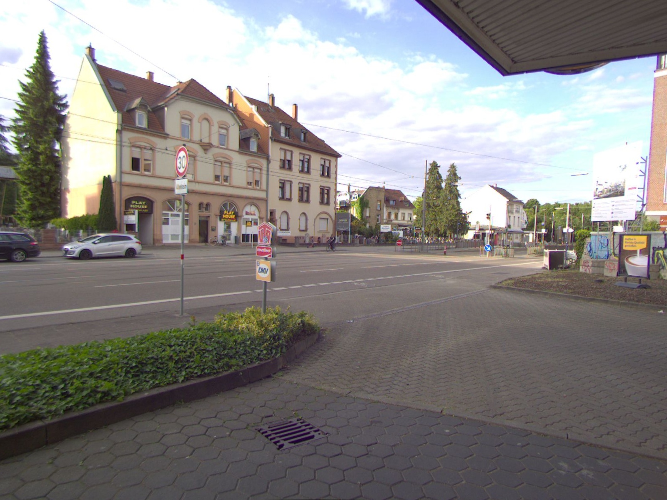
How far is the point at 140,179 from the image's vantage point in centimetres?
3350

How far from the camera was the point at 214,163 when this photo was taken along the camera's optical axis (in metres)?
39.3

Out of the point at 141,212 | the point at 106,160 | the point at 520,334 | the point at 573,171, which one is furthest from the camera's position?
the point at 573,171

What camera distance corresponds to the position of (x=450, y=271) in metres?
20.0

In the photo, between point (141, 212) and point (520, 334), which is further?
point (141, 212)

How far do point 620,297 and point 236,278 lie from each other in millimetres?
11079

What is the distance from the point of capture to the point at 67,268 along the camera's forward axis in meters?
15.6

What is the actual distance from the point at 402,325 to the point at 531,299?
472 cm

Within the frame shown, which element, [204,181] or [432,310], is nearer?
[432,310]

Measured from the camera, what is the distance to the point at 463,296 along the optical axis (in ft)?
37.9

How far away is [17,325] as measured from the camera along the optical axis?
7199mm

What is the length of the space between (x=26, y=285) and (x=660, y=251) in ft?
72.8

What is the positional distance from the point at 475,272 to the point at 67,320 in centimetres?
1649

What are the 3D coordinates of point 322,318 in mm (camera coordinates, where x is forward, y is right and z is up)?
(8466, -249, -1361)

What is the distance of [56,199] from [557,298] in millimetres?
44684

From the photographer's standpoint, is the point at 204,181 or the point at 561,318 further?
the point at 204,181

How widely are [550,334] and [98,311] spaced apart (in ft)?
29.1

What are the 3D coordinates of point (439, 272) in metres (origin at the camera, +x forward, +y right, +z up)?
(19.61, 4.99, -1.03)

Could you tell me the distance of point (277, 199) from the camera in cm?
4591

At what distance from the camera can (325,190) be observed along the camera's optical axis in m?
52.8

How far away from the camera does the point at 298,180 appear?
159 ft

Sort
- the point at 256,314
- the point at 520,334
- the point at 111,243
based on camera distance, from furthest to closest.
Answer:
1. the point at 111,243
2. the point at 520,334
3. the point at 256,314

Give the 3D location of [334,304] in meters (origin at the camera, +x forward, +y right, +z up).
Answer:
(10.18, 0.02, -1.30)
